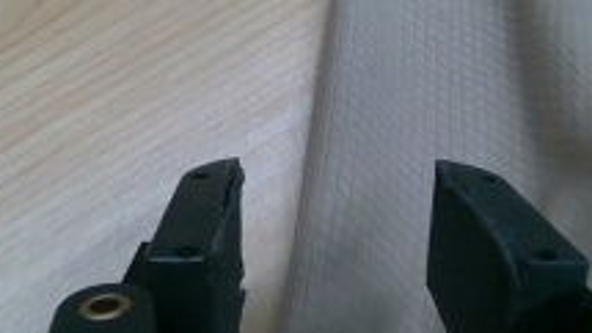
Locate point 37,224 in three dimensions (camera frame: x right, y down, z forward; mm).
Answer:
(-56, 12, 126)

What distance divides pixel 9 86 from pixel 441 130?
0.102 m

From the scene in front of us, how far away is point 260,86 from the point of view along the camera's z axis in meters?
0.147

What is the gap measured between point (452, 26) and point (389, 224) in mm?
70

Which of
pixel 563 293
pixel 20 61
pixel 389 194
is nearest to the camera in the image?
pixel 563 293

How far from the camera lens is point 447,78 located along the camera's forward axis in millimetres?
153

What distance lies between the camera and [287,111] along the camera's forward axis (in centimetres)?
14.5

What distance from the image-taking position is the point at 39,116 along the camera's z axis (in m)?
0.138

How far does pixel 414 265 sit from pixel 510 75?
69 mm

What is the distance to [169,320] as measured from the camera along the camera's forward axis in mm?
73

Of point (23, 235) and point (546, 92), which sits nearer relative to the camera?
point (23, 235)

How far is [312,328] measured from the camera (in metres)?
0.121

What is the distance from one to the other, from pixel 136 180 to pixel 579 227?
0.320ft

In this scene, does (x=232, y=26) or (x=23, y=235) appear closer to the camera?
(x=23, y=235)

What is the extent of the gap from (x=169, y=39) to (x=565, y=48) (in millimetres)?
101

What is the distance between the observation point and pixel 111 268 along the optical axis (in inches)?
4.87

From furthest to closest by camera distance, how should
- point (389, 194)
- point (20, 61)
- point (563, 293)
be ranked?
point (20, 61) → point (389, 194) → point (563, 293)

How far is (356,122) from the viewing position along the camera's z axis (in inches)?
5.41

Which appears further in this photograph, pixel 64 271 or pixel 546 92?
pixel 546 92

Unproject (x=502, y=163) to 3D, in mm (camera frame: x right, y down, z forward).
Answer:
(46, -1, 135)

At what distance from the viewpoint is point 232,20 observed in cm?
15.5

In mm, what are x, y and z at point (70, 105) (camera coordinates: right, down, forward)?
(-53, -14, 140)

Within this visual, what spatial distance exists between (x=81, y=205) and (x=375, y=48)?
0.266 feet
